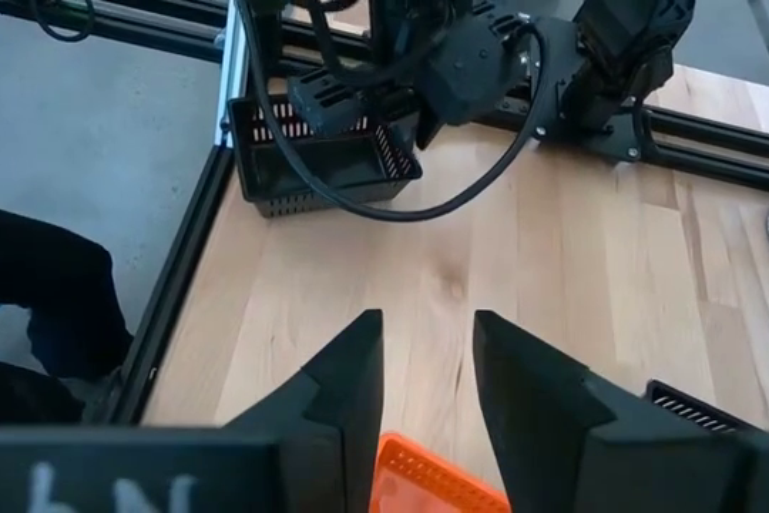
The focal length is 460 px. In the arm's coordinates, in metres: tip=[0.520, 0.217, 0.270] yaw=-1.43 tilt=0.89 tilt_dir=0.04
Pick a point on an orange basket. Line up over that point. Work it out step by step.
Orange basket: pixel (422, 485)
Spot straight below the gripper: (340, 463)
Error right in the image ≈ 0.057 m
Error up in the image ≈ -0.015 m
Image right, in the arm's axes = (cos(yaw), sin(yaw)) = (cos(-1.43), sin(-1.43)) = (0.140, -0.990)
Image up, in the arm's axes = (-sin(yaw), cos(yaw)) = (0.990, 0.140)
Move = error right · image right + error up · image up = 0.057 · (0.140, -0.990) + (-0.015) · (0.990, 0.140) = (-0.007, -0.059) m
Target = tip + move = (0.520, 0.217) + (-0.007, -0.059) = (0.513, 0.158) m
Distance to move = √((-0.007)² + (-0.059)²) = 0.059 m
Already lined up (within 0.02 m)? 0.059 ≥ 0.02, so no
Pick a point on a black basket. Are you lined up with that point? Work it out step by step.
Black basket: pixel (358, 161)
Spot straight below the gripper: (340, 463)
Error right in the image ≈ 0.005 m
Error up in the image ≈ 0.280 m
Image right, in the arm's axes = (cos(yaw), sin(yaw)) = (cos(-1.43), sin(-1.43)) = (0.140, -0.990)
Image up, in the arm's axes = (-sin(yaw), cos(yaw)) = (0.990, 0.140)
Move = error right · image right + error up · image up = 0.005 · (0.140, -0.990) + 0.280 · (0.990, 0.140) = (0.278, 0.034) m
Target = tip + move = (0.520, 0.217) + (0.278, 0.034) = (0.798, 0.251) m
Distance to move = √(0.278² + 0.034²) = 0.280 m
Lined up (within 0.02 m)? 0.280 ≥ 0.02, so no
